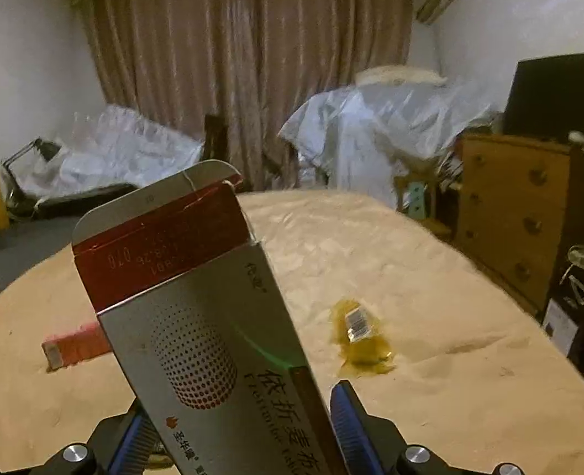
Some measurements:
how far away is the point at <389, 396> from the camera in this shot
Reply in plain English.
Roughly 29.6 centimeters from the viewpoint.
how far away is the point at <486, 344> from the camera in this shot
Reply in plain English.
Roughly 35.9 centimeters from the viewpoint.
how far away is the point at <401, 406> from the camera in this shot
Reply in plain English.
Roughly 28.0 centimeters from the viewpoint.
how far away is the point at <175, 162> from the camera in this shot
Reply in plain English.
Roughly 207.9 centimeters from the viewpoint.
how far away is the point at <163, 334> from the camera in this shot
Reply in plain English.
Roughly 7.5 centimeters from the viewpoint.
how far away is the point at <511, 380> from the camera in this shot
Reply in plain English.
Roughly 29.0 centimeters from the viewpoint.
